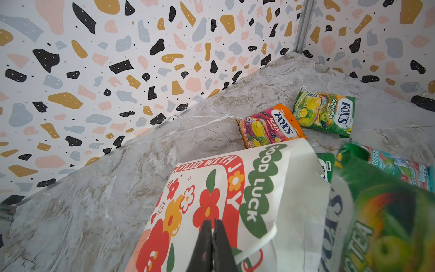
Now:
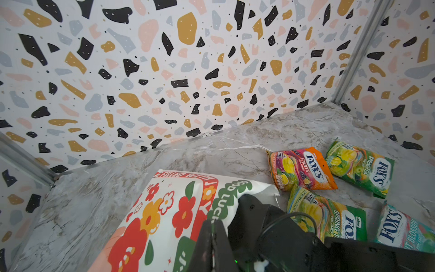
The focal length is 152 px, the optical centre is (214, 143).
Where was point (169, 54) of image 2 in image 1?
[93, 32]
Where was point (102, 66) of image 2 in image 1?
[8, 66]
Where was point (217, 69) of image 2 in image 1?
[161, 40]
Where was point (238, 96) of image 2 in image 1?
[195, 67]
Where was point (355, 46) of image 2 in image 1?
out of view
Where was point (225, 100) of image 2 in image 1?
[182, 74]
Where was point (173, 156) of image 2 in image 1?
[140, 151]
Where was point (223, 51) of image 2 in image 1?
[161, 15]
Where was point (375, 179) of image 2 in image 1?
[340, 120]
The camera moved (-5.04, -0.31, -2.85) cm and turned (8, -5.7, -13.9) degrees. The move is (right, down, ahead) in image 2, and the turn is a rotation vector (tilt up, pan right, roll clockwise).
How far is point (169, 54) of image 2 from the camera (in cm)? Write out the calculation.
Same point in image 1: (93, 32)
Lens distortion: small, but non-square pixels can throw off triangulation
Depth by eye ≈ 42.8 cm
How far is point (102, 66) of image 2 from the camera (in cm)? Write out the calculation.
Same point in image 1: (8, 66)
Lens distortion: small, but non-square pixels can throw off triangulation
Depth by eye ≈ 40.2 cm
